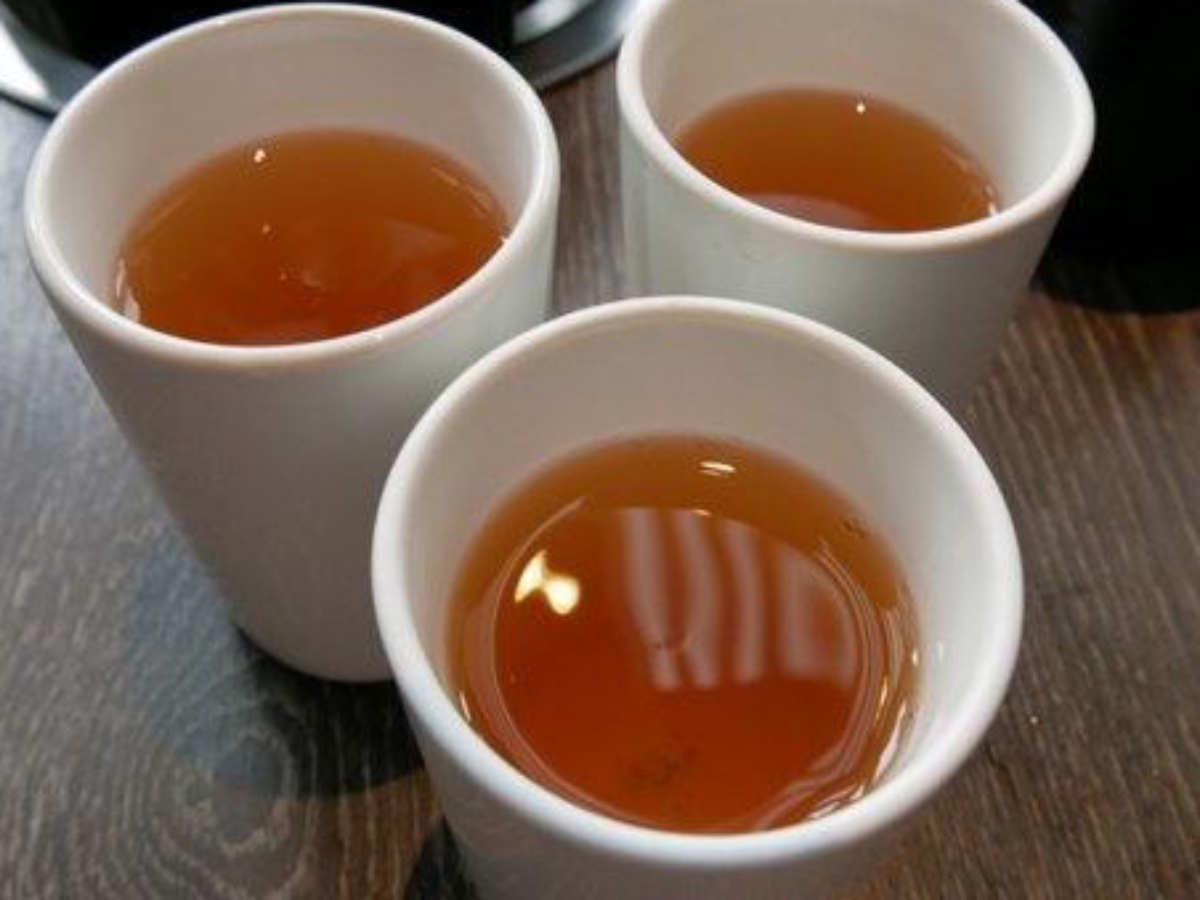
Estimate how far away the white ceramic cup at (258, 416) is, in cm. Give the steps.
Endpoints: (297, 6), (301, 673)
Physical span ≈ 11.7 cm
Apparent span = √((301 − 297)² + (673 − 6)²) = 667 px
Focal length ≈ 1290 px
Depth = focal length × physical span ÷ apparent span = 1290 × 11.7 ÷ 667 = 22.6 cm
